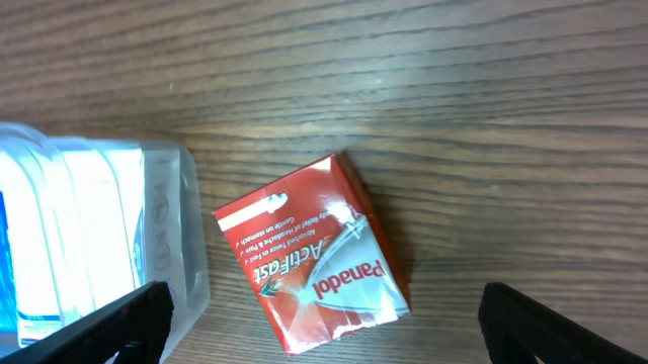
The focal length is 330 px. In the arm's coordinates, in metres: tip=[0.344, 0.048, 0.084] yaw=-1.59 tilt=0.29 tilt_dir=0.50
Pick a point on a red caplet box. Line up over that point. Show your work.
Red caplet box: at (305, 234)
Where the gripper would land: (340, 233)
Offset right in the image ~ -0.017 m
Offset up in the image ~ -0.001 m
Image right, in the arm's axes = (cos(yaw), sin(yaw)) = (cos(-1.59), sin(-1.59)) = (-0.019, -1.000)
Image up, in the arm's axes = (-sin(yaw), cos(yaw)) = (1.000, -0.019)
Move = offset right * image right + offset up * image up = -0.017 * (-0.019, -1.000) + (-0.001) * (1.000, -0.019) = (-0.001, 0.017) m
Goal = tip + move = (0.344, 0.048) + (-0.001, 0.017) = (0.343, 0.065) m
Distance to move = sqrt((-0.001)**2 + 0.017**2) = 0.017 m
Lined up already (within 0.02 m)? 0.017 < 0.02, so yes
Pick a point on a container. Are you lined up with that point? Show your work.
Container: at (102, 236)
Where the gripper would land: (340, 233)
Offset right in the image ~ -0.116 m
Offset up in the image ~ -0.004 m
Image right, in the arm's axes = (cos(yaw), sin(yaw)) = (cos(-1.59), sin(-1.59)) = (-0.019, -1.000)
Image up, in the arm's axes = (-sin(yaw), cos(yaw)) = (1.000, -0.019)
Move = offset right * image right + offset up * image up = -0.116 * (-0.019, -1.000) + (-0.004) * (1.000, -0.019) = (-0.002, 0.116) m
Goal = tip + move = (0.344, 0.048) + (-0.002, 0.116) = (0.342, 0.164) m
Distance to move = sqrt((-0.002)**2 + 0.116**2) = 0.116 m
Lined up (within 0.02 m)? 0.116 >= 0.02, so no
